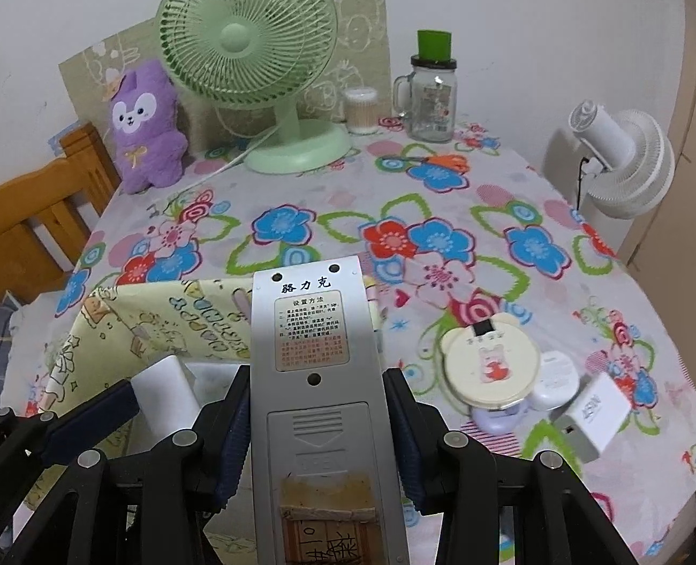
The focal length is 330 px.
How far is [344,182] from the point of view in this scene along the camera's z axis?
0.420 meters

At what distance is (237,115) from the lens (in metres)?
0.520

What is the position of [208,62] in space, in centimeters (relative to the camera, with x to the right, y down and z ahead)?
(-15.0, -25.0, 28.6)

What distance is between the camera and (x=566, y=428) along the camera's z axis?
0.609ft

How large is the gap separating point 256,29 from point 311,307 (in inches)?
12.56

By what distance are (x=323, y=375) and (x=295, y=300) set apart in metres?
0.031

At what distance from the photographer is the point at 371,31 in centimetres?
45.5

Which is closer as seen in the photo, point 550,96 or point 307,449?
point 307,449

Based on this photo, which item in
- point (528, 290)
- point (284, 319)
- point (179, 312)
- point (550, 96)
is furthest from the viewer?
point (550, 96)

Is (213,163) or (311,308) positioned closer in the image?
(311,308)

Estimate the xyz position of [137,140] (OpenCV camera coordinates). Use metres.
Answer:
(-0.323, -0.227, 0.403)

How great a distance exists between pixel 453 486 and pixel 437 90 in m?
0.508

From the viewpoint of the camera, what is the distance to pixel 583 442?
0.169 metres

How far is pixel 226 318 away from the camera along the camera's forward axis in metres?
0.190

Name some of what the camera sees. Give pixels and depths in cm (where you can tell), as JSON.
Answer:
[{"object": "green fan", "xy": [247, 33], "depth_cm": 26.1}, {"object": "floral tablecloth", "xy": [430, 225], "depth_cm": 35.1}, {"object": "white charger", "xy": [596, 416]}, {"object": "white fan", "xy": [628, 161]}, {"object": "round cream case", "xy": [492, 363], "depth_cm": 21.8}, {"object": "wooden chair", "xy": [12, 236]}]

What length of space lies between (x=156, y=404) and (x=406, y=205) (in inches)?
13.21

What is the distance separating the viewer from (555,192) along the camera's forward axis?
398 millimetres

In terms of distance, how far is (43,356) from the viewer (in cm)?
25.3
